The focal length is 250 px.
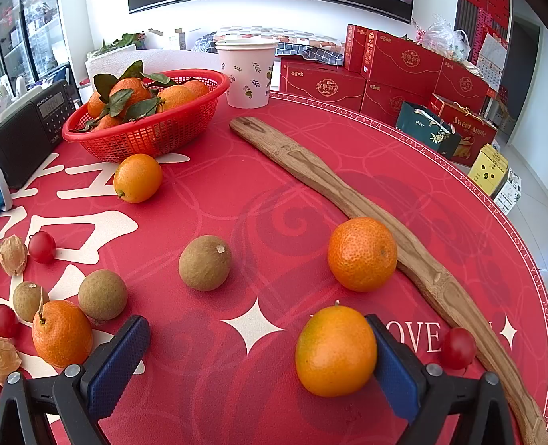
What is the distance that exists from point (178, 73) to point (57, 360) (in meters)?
0.300

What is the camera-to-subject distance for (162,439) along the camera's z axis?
66mm

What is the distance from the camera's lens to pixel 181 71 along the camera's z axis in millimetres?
239

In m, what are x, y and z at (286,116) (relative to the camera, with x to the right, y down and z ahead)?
(0.016, -0.120, 0.258)

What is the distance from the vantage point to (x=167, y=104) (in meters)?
0.157

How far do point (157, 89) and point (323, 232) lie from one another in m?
0.182

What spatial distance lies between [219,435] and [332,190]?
0.156m

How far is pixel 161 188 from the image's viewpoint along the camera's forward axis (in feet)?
0.551

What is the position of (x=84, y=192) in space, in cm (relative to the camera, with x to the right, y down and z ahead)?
(-16.1, -3.1, 16.4)

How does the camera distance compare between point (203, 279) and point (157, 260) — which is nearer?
point (203, 279)

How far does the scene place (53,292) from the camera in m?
0.104

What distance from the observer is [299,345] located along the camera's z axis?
0.087 meters

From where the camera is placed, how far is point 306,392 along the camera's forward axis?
88mm

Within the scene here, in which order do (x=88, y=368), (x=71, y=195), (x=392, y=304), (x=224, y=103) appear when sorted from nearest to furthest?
(x=88, y=368) < (x=392, y=304) < (x=71, y=195) < (x=224, y=103)

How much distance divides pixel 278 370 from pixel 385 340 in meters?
0.048

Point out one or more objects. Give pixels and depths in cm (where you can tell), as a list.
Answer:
- long wooden back scratcher [358, 211]
- paper cup [247, 73]: 23.1 cm
- cherry tomato [457, 348]
- longan [205, 263]: 10.8 cm
- black radio [29, 133]
- mandarin [62, 333]: 6.9 cm

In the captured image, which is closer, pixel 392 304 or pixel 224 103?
pixel 392 304

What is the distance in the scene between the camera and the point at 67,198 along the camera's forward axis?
0.522ft
